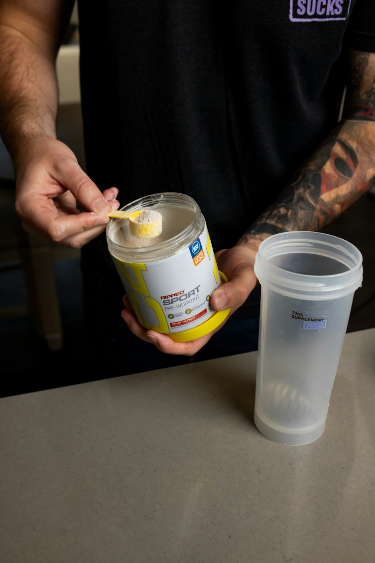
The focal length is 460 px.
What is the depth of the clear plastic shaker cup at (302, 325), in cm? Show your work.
Opposite edges: (305, 231), (305, 445)
Real size ≈ 24.8 cm
Size in pixels = 445 - 231 = 214 px
Distance = focal length · real size / size in pixels = 460 · 24.8 / 214 = 53.3 cm
